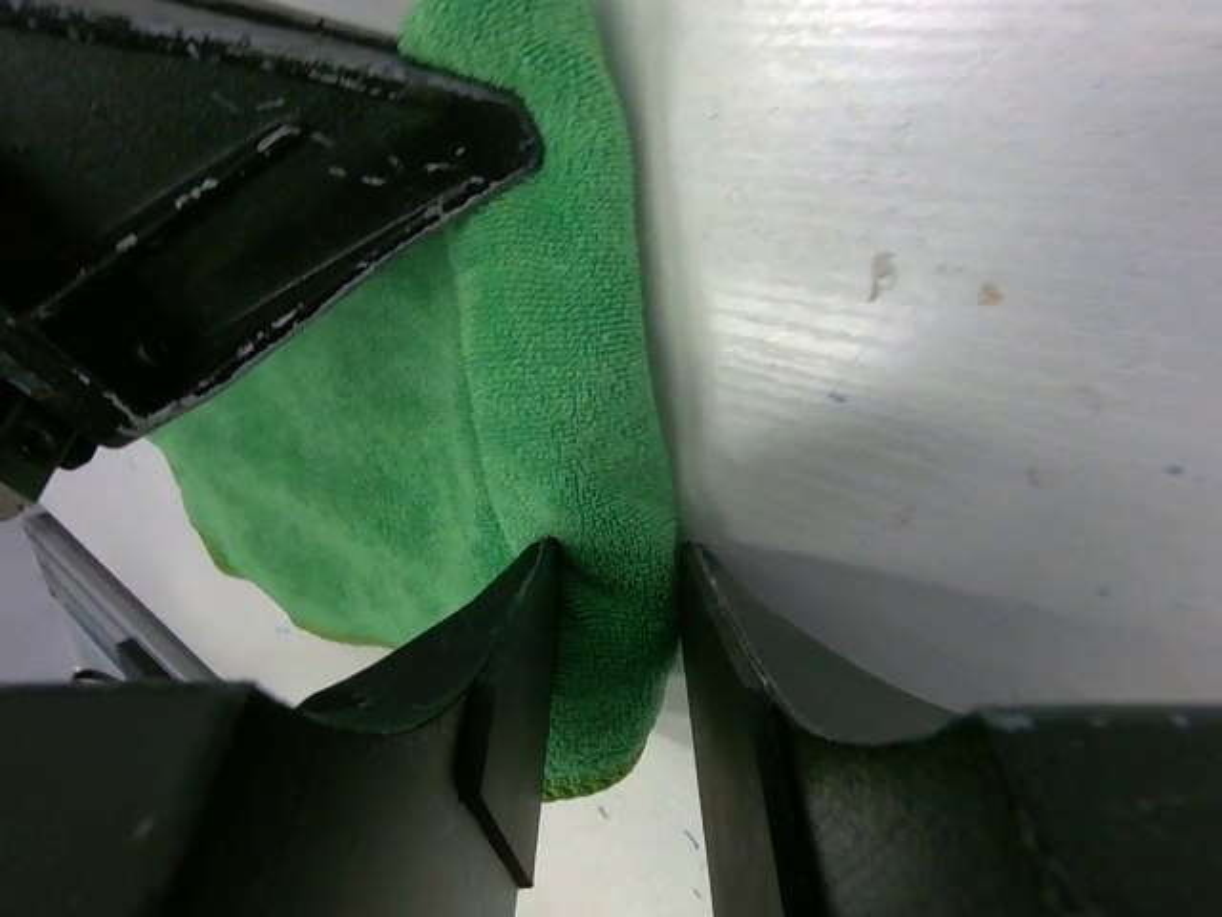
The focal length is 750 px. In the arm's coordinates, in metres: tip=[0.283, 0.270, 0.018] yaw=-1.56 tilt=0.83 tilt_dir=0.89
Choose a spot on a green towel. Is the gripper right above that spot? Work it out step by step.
Green towel: at (489, 453)
Going straight down, the gripper lands at: (619, 560)
Offset right in the picture ≈ -0.025 m
Offset up in the picture ≈ 0.020 m
Picture right, in the arm's axes = (cos(yaw), sin(yaw)) = (cos(-1.56), sin(-1.56)) = (0.011, -1.000)
Picture up, in the arm's axes = (-sin(yaw), cos(yaw)) = (1.000, 0.011)
Move = offset right * picture right + offset up * picture up = -0.025 * (0.011, -1.000) + 0.020 * (1.000, 0.011) = (0.020, 0.025) m
Target = tip + move = (0.283, 0.270) + (0.020, 0.025) = (0.303, 0.295) m
Distance to move = sqrt(0.020^2 + 0.025^2) = 0.032 m
Lined up (within 0.02 m)? 0.032 >= 0.02, so no
